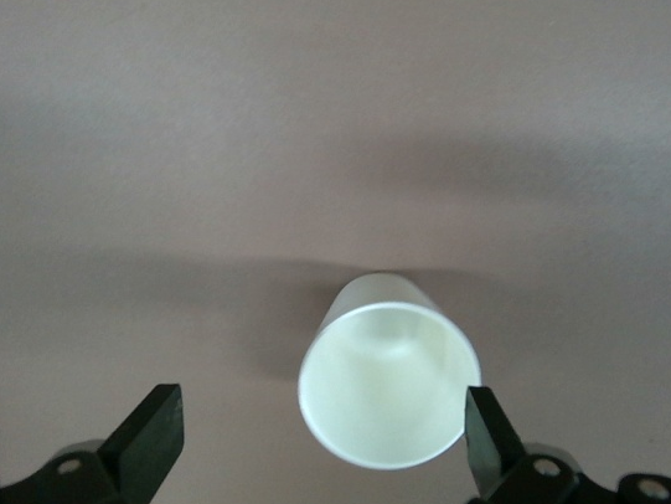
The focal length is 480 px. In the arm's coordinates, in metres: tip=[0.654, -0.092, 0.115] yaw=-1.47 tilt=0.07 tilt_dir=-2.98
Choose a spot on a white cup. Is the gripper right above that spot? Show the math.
White cup: at (390, 368)
Going straight down, the gripper lands at: (335, 302)
Gap right in the image ≈ 0.031 m
Gap up in the image ≈ -0.035 m
Image right, in the arm's axes = (cos(yaw), sin(yaw)) = (cos(-1.47), sin(-1.47)) = (0.101, -0.995)
Image up, in the arm's axes = (-sin(yaw), cos(yaw)) = (0.995, 0.101)
Move = gap right × image right + gap up × image up = 0.031 × (0.101, -0.995) + (-0.035) × (0.995, 0.101) = (-0.032, -0.034) m
New position = tip + move = (0.654, -0.092) + (-0.032, -0.034) = (0.622, -0.126) m
Distance to move = √((-0.032)² + (-0.034)²) = 0.047 m
Lined up (within 0.02 m)? 0.047 ≥ 0.02, so no
